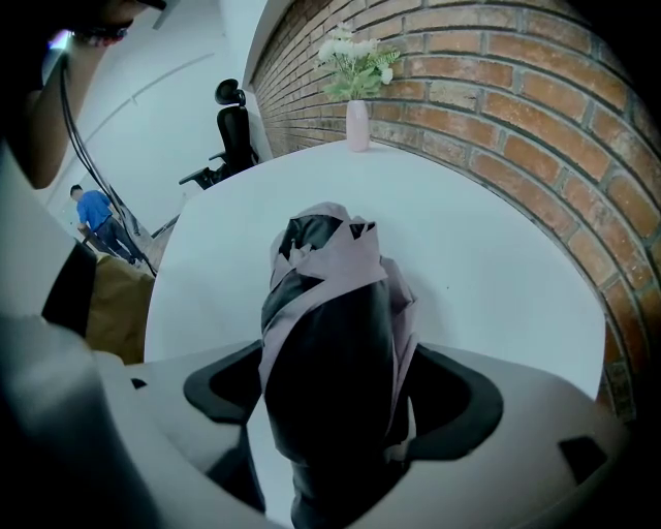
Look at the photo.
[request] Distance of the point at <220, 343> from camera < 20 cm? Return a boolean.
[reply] True
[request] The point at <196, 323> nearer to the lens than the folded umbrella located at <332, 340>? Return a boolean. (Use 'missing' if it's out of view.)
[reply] False
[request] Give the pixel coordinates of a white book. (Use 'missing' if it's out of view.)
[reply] missing
